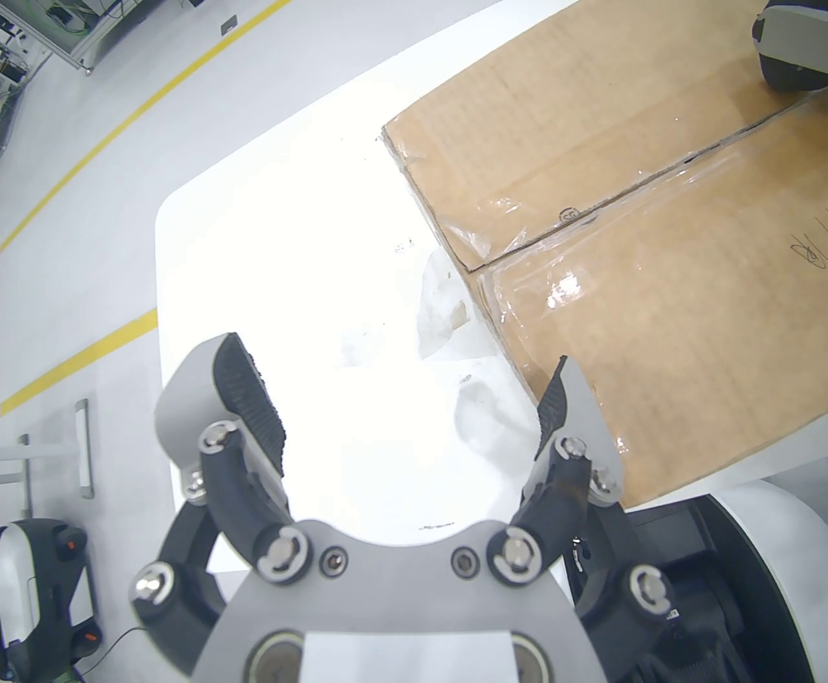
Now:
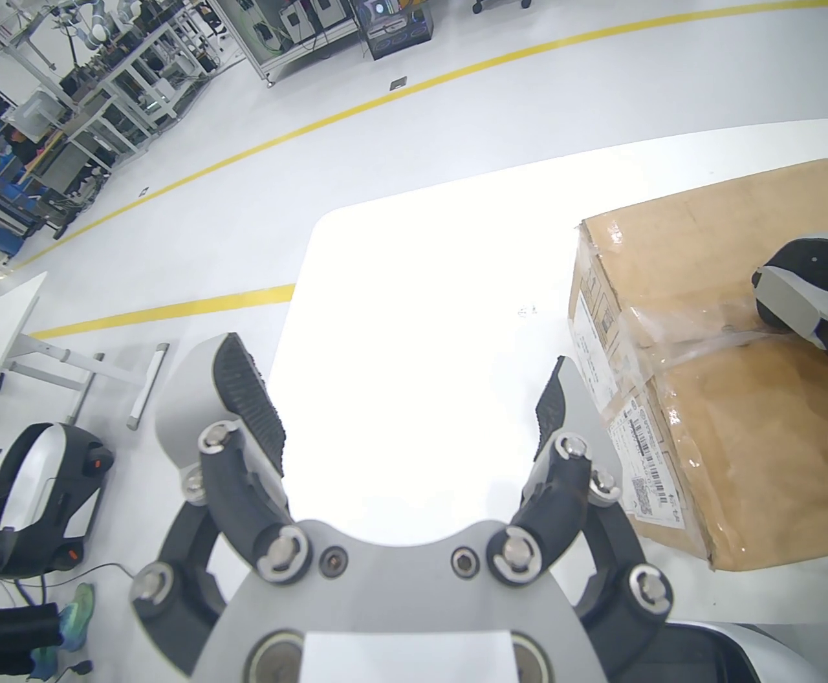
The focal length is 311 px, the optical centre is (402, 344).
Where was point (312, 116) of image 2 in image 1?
[145, 91]
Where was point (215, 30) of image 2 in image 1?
[11, 32]
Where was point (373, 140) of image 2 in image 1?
[221, 98]
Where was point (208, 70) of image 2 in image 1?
[17, 79]
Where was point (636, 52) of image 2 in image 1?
out of view
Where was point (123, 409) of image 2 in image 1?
[71, 482]
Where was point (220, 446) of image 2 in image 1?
on the gripper
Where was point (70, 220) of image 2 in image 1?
out of view
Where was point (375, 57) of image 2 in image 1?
[195, 3]
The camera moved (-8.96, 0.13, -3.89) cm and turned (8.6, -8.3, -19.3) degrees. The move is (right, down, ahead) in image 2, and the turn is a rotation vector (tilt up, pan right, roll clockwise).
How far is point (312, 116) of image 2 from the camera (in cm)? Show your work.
In image 1: (145, 91)
Lens distortion: too large to triangulate
Depth ≈ 216.7 cm
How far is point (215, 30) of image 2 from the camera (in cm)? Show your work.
In image 1: (11, 32)
Lens distortion: too large to triangulate
Depth ≈ 396.0 cm
